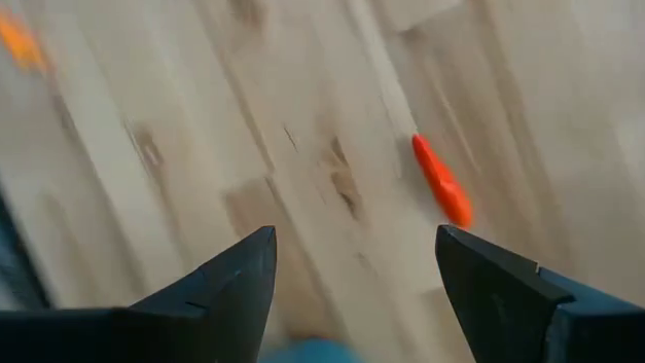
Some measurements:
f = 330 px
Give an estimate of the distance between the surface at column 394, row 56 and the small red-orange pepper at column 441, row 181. around 7.3 centimeters
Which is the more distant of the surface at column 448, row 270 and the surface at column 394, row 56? the surface at column 394, row 56
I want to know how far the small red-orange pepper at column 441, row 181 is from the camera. around 18.0 centimeters
